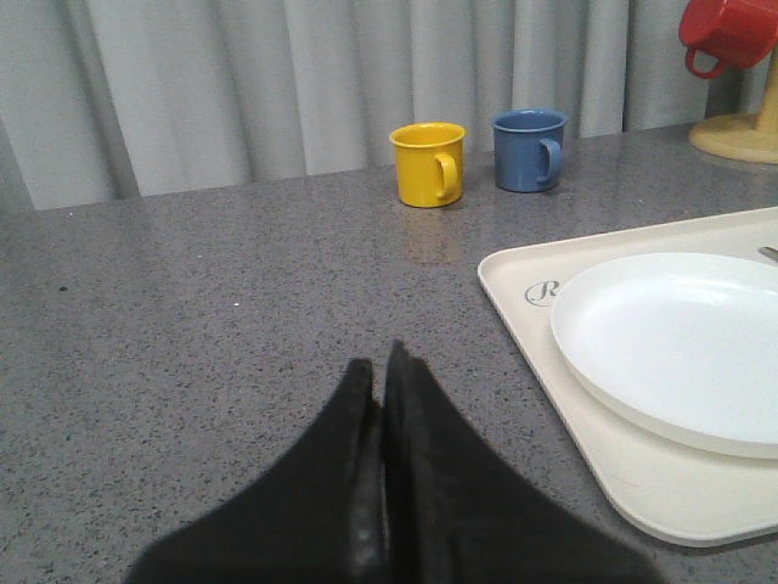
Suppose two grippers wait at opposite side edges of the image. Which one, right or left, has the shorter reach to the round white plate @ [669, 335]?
right
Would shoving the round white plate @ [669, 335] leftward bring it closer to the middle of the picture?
yes
